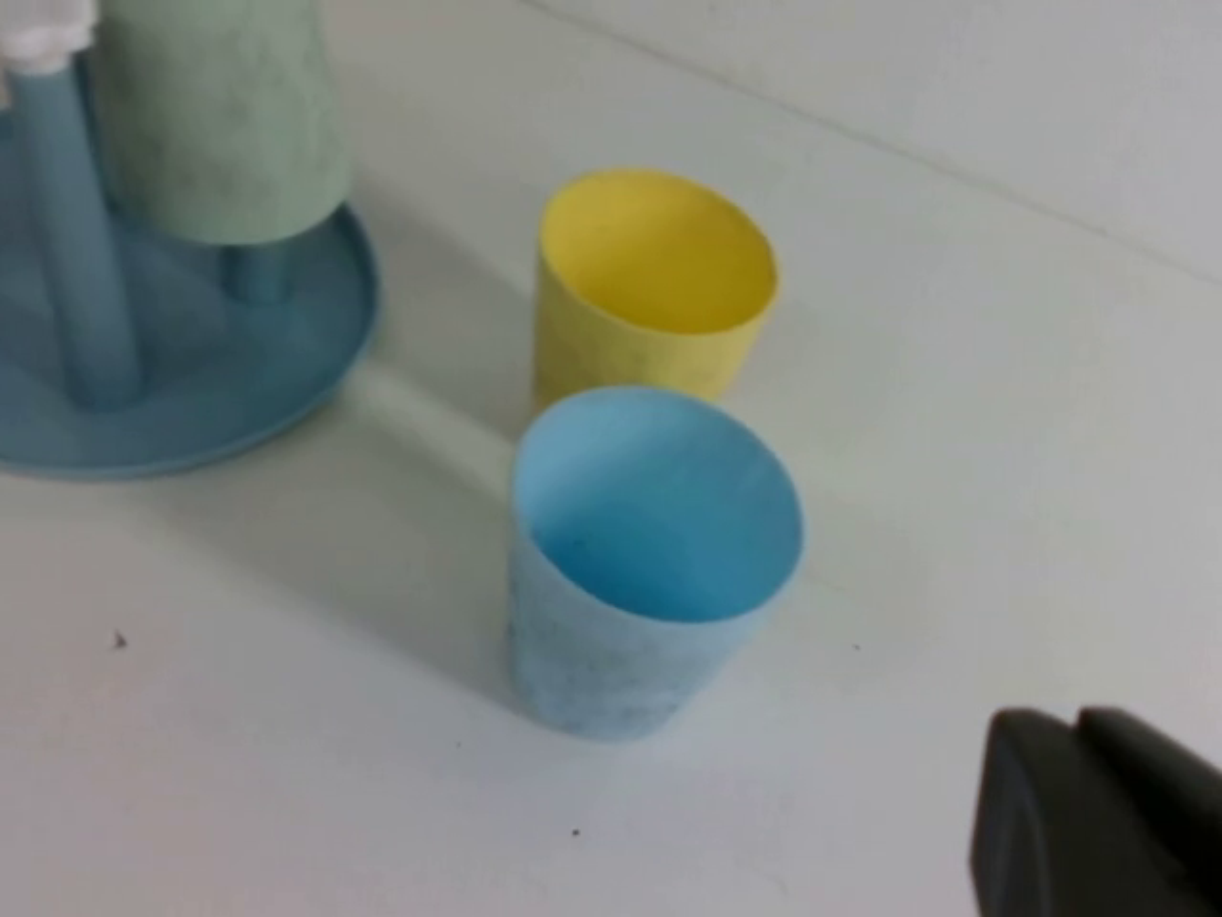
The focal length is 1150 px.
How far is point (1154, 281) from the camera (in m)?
0.56
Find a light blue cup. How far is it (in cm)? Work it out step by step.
Position in the image: (655, 511)
Endpoints: (656, 390), (656, 726)
Size in pixels = 726 - 390 = 336 px
True size ~ 9.6 cm
Distance from the camera = focal length * true size / size in pixels = 1150 * 9.6 / 336 = 32.9 cm
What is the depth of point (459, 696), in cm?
34.8
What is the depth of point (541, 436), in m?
0.31
